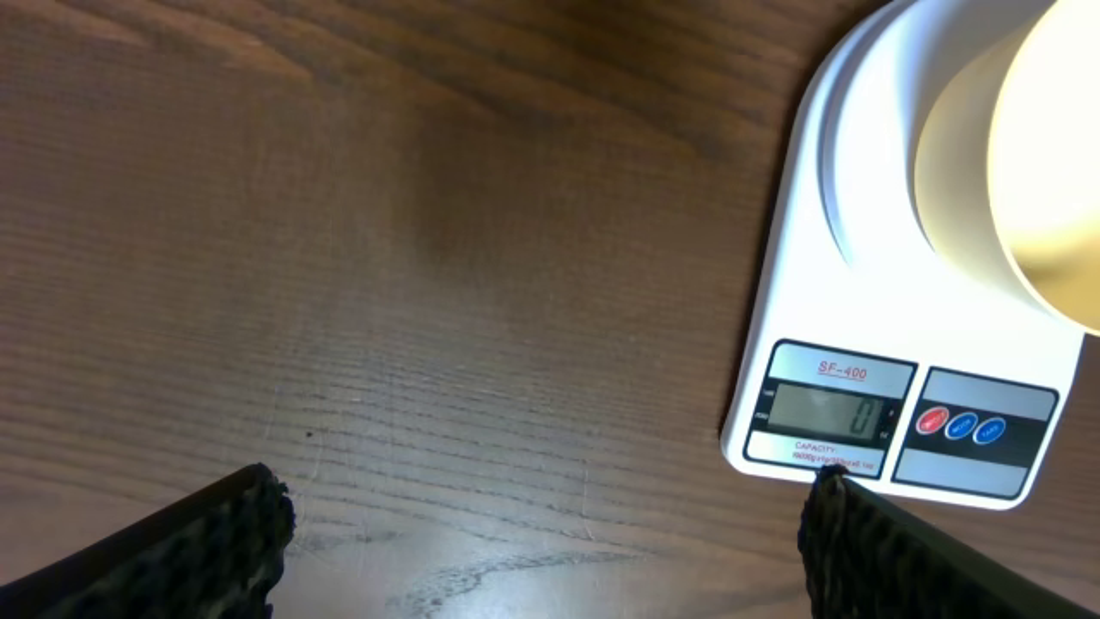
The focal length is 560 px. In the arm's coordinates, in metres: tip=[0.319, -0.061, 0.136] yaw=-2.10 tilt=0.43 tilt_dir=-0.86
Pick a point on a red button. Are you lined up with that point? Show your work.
Red button: pixel (934, 418)
Going straight down, the gripper lands at: (502, 373)
Error right in the image ≈ 0.189 m
Error up in the image ≈ -0.019 m
Image right, in the arm's axes = (cos(yaw), sin(yaw)) = (cos(-2.10), sin(-2.10)) = (-0.505, -0.863)
Image up, in the arm's axes = (-sin(yaw), cos(yaw)) = (0.863, -0.505)
Move = error right × image right + error up × image up = 0.189 × (-0.505, -0.863) + (-0.019) × (0.863, -0.505) = (-0.112, -0.154) m
Target = tip + move = (0.319, -0.061) + (-0.112, -0.154) = (0.207, -0.215) m
Distance to move = √((-0.112)² + (-0.154)²) = 0.190 m
Lined up (within 0.02 m)? 0.190 ≥ 0.02, so no
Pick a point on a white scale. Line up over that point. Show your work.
White scale: pixel (906, 377)
Going straight down, the gripper lands at: (502, 373)
Error right in the image ≈ 0.172 m
Error up in the image ≈ 0.000 m
Image right, in the arm's axes = (cos(yaw), sin(yaw)) = (cos(-2.10), sin(-2.10)) = (-0.505, -0.863)
Image up, in the arm's axes = (-sin(yaw), cos(yaw)) = (0.863, -0.505)
Move = error right × image right + error up × image up = 0.172 × (-0.505, -0.863) + 0.000 × (0.863, -0.505) = (-0.087, -0.148) m
Target = tip + move = (0.319, -0.061) + (-0.087, -0.148) = (0.232, -0.209) m
Distance to move = √((-0.087)² + (-0.148)²) = 0.172 m
Already lined up (within 0.02 m)? 0.172 ≥ 0.02, so no
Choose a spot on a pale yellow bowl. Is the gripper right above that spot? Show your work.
Pale yellow bowl: pixel (987, 155)
Going straight down, the gripper lands at: (502, 373)
Error right in the image ≈ 0.141 m
Error up in the image ≈ 0.078 m
Image right, in the arm's axes = (cos(yaw), sin(yaw)) = (cos(-2.10), sin(-2.10)) = (-0.505, -0.863)
Image up, in the arm's axes = (-sin(yaw), cos(yaw)) = (0.863, -0.505)
Move = error right × image right + error up × image up = 0.141 × (-0.505, -0.863) + 0.078 × (0.863, -0.505) = (-0.004, -0.161) m
Target = tip + move = (0.319, -0.061) + (-0.004, -0.161) = (0.315, -0.222) m
Distance to move = √((-0.004)² + (-0.161)²) = 0.161 m
Lined up (within 0.02 m)? 0.161 ≥ 0.02, so no
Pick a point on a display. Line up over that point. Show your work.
Display: pixel (834, 413)
Going straight down, the gripper lands at: (502, 373)
Error right in the image ≈ 0.141 m
Error up in the image ≈ -0.016 m
Image right, in the arm's axes = (cos(yaw), sin(yaw)) = (cos(-2.10), sin(-2.10)) = (-0.505, -0.863)
Image up, in the arm's axes = (-sin(yaw), cos(yaw)) = (0.863, -0.505)
Move = error right × image right + error up × image up = 0.141 × (-0.505, -0.863) + (-0.016) × (0.863, -0.505) = (-0.085, -0.114) m
Target = tip + move = (0.319, -0.061) + (-0.085, -0.114) = (0.234, -0.175) m
Distance to move = √((-0.085)² + (-0.114)²) = 0.142 m
Already lined up (within 0.02 m)? 0.142 ≥ 0.02, so no
